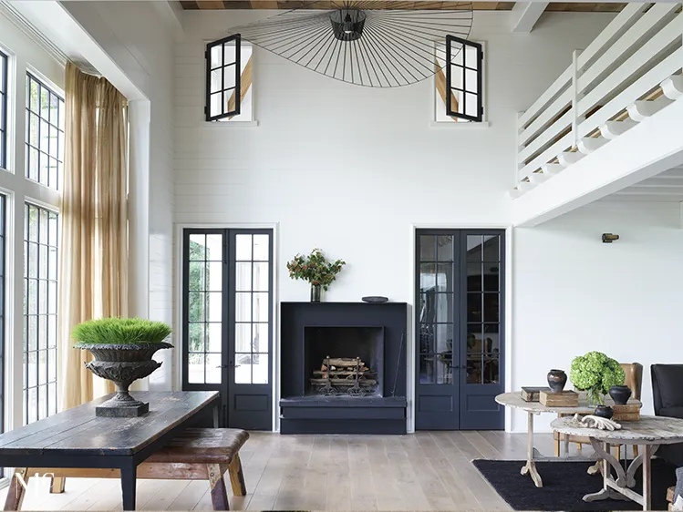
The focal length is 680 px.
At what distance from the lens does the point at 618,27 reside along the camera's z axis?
189 inches

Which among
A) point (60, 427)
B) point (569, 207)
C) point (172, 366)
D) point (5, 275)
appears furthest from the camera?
point (172, 366)

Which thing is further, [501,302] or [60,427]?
[501,302]

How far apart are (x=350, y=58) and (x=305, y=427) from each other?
4.10 meters

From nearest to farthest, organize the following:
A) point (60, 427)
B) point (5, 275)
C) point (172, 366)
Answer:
point (60, 427) < point (5, 275) < point (172, 366)

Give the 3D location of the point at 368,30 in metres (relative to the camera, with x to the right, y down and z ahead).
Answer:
(0.27, -2.23, 6.68)

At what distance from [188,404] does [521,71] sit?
542cm

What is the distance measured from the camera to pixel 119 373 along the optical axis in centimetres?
410

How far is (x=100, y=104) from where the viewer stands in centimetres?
611

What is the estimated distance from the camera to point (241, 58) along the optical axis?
7735mm

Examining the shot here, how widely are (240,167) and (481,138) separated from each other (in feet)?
9.09

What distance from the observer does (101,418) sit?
162 inches

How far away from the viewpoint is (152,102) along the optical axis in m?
6.63

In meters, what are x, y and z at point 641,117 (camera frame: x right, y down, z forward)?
(1.92, -0.88, 4.32)

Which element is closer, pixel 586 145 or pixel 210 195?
pixel 586 145

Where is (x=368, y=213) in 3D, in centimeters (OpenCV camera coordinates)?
(31, -48, 767)

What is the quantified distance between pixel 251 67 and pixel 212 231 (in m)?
1.93

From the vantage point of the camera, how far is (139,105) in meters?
6.50

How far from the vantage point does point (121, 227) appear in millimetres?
6158

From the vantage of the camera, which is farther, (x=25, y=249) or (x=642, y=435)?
(x=25, y=249)

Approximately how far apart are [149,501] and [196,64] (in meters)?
4.88

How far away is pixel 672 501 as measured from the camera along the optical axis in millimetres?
4088

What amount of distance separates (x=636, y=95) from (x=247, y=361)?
495 cm
